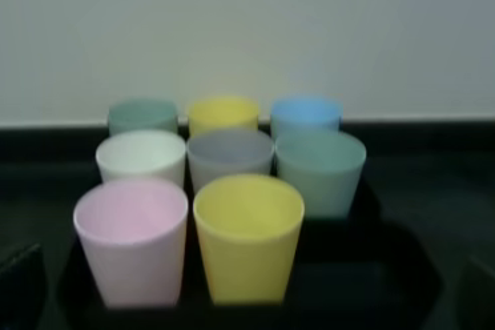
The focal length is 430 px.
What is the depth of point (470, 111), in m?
0.532
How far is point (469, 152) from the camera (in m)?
0.538
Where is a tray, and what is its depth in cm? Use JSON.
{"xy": [365, 281], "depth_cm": 34.6}
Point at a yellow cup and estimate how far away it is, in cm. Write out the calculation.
Position in the image: (246, 206)
Edges: (247, 174), (251, 302)
Span in pixels = √((251 − 247)² + (302 − 174)²) = 128 px
Actual span ≈ 8.9 cm
Distance from the camera = focal length × actual span / span in pixels = 430 × 8.9 / 128 = 29.9 cm
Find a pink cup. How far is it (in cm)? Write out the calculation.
Position in the image: (132, 212)
Edges: (131, 178), (131, 306)
Span in pixels = 306 − 178 = 128 px
Actual span ≈ 8.7 cm
Distance from the camera = focal length × actual span / span in pixels = 430 × 8.7 / 128 = 29.2 cm
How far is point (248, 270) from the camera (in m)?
0.271
